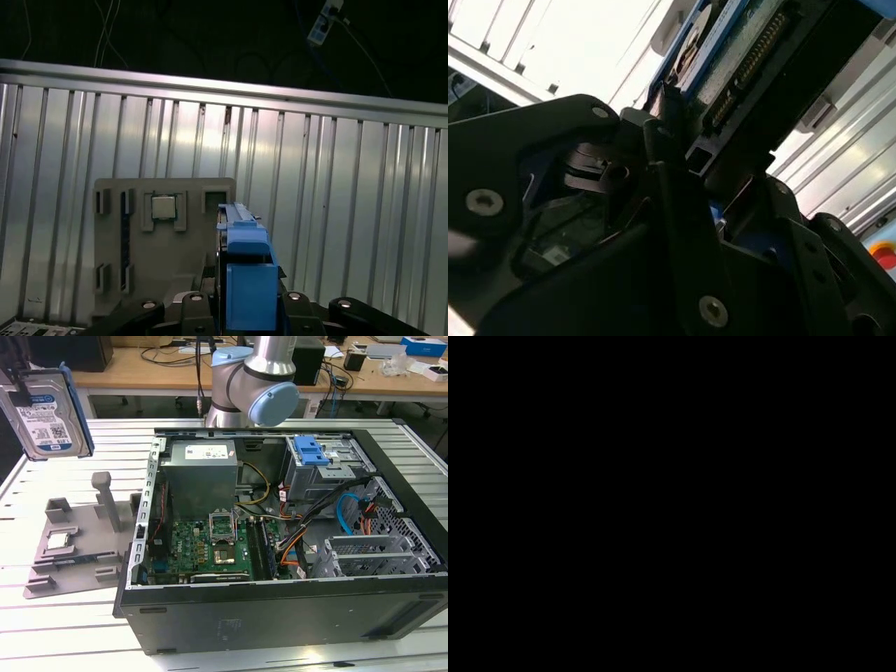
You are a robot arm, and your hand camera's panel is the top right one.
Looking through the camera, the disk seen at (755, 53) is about 110 mm away.
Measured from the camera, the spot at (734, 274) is 84 mm away.
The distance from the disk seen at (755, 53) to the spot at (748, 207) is 48 mm.
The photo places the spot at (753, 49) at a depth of 110 mm.
